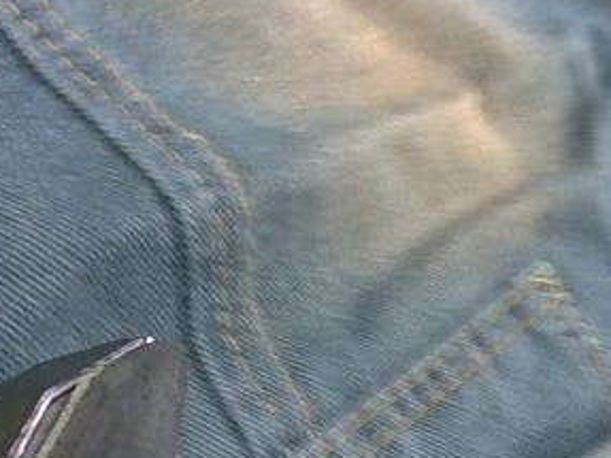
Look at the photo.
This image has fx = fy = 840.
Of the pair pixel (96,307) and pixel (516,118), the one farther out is pixel (516,118).
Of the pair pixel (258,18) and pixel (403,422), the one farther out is pixel (258,18).
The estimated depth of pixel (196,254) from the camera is 16.7 centimeters.
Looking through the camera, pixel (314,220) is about 18.3 centimeters away.
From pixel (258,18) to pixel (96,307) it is 8.3 centimeters.
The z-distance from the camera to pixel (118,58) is 18.0 centimeters.
